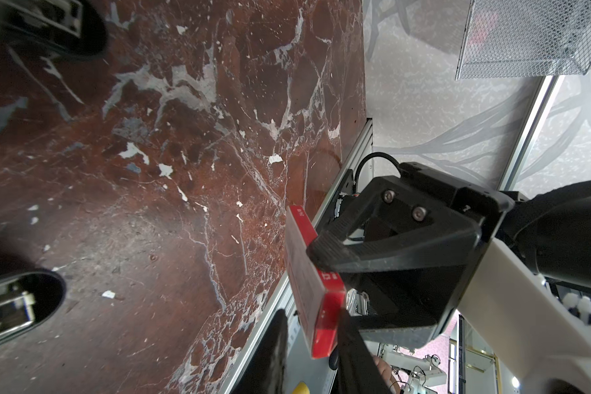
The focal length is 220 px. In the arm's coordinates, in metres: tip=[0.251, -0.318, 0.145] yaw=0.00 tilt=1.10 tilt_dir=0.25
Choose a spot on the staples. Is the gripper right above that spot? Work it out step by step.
Staples: pixel (301, 268)
Spot straight below the gripper: (310, 323)
Error right in the image ≈ 0.015 m (measured parallel to the ground, though from here the point appears left of the landing spot)
Error up in the image ≈ 0.013 m
Image right, in the arm's axes = (cos(yaw), sin(yaw)) = (cos(0.00), sin(0.00)) = (1.000, 0.000)
Image up, in the arm's axes = (-sin(yaw), cos(yaw)) = (0.000, 1.000)
Move = error right * image right + error up * image up = 0.015 * (1.000, 0.000) + 0.013 * (0.000, 1.000) = (0.015, 0.013) m
Goal = tip + move = (0.251, -0.318) + (0.015, 0.013) = (0.266, -0.305) m
Length of the move = sqrt(0.015^2 + 0.013^2) = 0.01985 m
Lined up (within 0.02 m)? 0.01985 < 0.02, so yes
